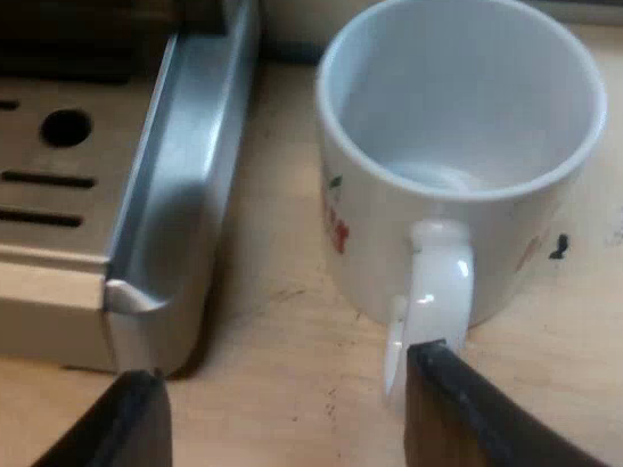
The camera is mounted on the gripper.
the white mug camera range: 27.3cm.
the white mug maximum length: 11.9cm.
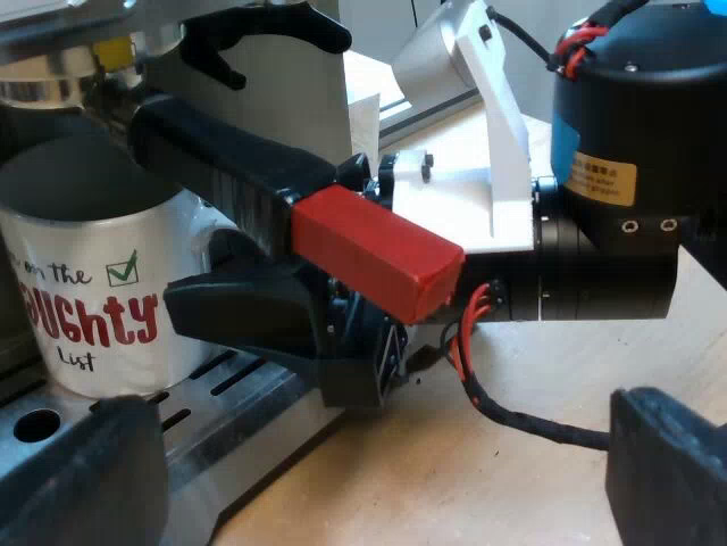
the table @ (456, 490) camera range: 35.0cm.
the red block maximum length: 4.9cm.
